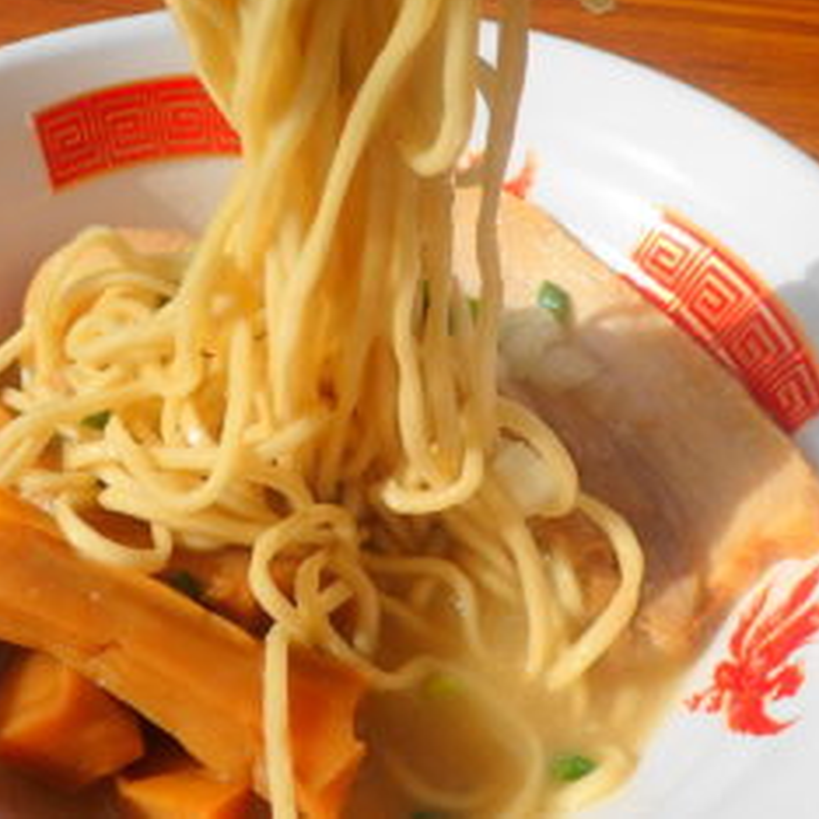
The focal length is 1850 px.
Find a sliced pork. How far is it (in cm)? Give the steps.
Pixel: (659, 439)
Edge pixels: (509, 201), (750, 582)
Size in pixels = sqrt((750 - 509)^2 + (582 - 201)^2) = 451 px
Actual size ≈ 6.5 cm
Distance from the camera = focal length * actual size / size in pixels = 1850 * 6.5 / 451 = 26.7 cm
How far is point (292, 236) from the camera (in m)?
0.244
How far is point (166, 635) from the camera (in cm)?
24.1
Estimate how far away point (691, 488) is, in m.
0.265
